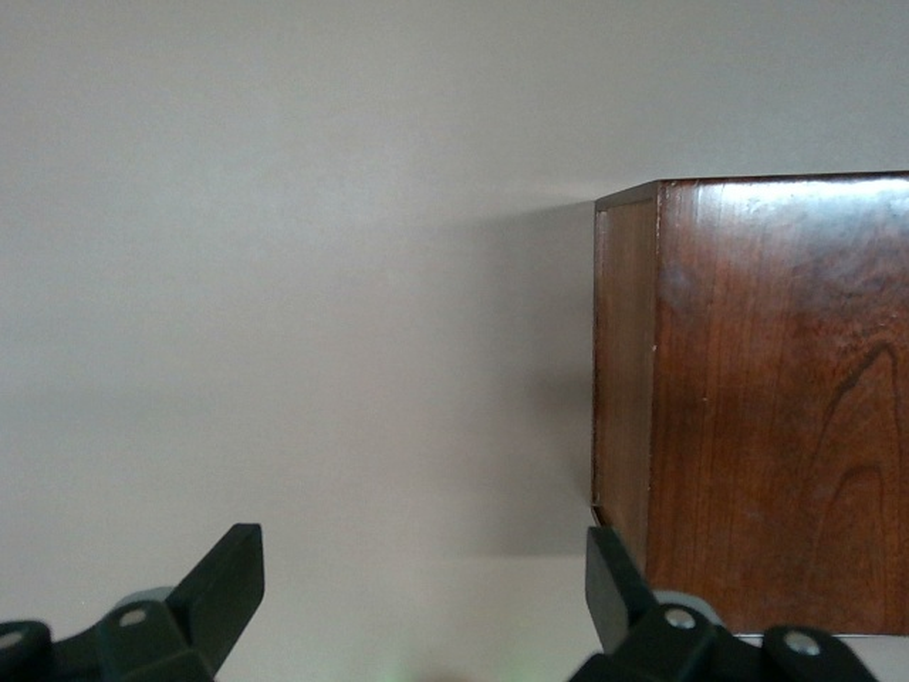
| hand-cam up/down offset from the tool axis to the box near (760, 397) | 0.3 inches up. |
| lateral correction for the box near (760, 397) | Right. |
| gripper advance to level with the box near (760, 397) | 8.7 inches. |
